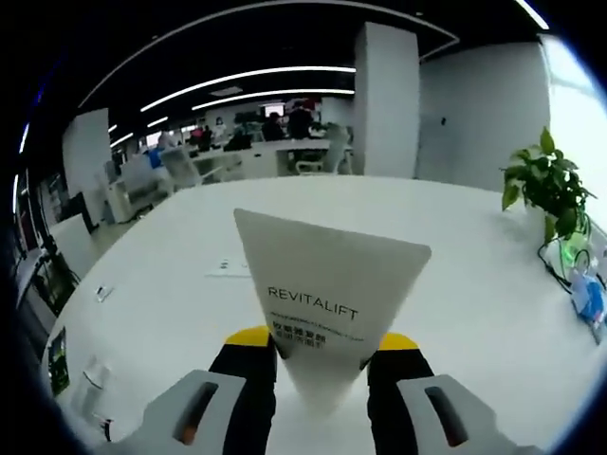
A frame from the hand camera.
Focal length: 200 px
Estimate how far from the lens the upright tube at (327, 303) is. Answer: 6.3 cm
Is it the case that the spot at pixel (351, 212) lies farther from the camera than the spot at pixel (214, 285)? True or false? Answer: true
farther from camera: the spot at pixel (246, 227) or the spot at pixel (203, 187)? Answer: the spot at pixel (203, 187)
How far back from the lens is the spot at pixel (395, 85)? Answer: 183.9 cm
